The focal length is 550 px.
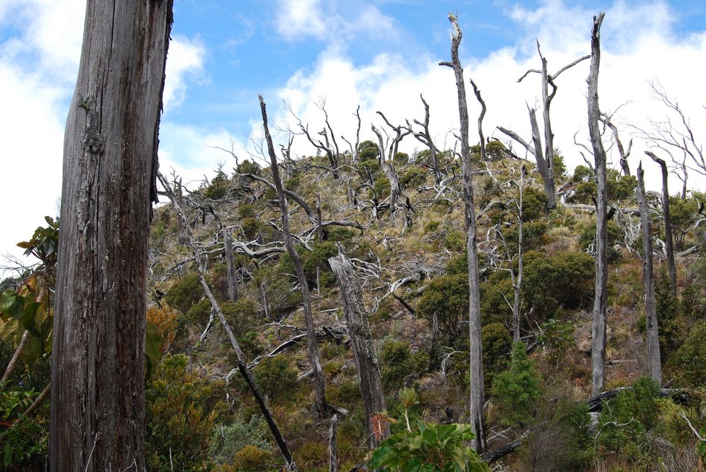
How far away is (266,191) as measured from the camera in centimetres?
3107

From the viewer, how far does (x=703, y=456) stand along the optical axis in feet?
16.5

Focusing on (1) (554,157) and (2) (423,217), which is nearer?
(2) (423,217)

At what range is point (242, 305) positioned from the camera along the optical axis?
16881mm

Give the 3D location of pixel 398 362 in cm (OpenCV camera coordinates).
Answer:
(110, 306, 1333)

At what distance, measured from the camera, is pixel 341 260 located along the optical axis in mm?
8123

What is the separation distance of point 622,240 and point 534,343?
6.03 metres

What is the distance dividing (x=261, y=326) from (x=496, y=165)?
17.9 meters

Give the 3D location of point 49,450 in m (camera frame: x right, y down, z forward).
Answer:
(-1.63, 1.15, 2.98)

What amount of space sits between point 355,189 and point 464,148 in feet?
64.8

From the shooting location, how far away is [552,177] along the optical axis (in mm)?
22949

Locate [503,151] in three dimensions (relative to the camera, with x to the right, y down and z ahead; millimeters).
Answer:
(9049, -5056, 32933)

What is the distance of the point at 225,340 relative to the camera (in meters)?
16.7

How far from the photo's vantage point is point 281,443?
9839 mm

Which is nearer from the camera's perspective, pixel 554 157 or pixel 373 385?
pixel 373 385

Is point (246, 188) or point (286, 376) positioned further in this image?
point (246, 188)

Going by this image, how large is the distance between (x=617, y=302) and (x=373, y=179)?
17321 millimetres

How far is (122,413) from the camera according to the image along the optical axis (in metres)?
2.89

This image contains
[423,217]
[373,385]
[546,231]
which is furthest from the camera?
[423,217]

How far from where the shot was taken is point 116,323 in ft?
9.46

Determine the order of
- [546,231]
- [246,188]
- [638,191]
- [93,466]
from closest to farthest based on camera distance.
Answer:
[93,466]
[638,191]
[546,231]
[246,188]

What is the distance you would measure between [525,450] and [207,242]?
19291 mm

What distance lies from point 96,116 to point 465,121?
8.75m
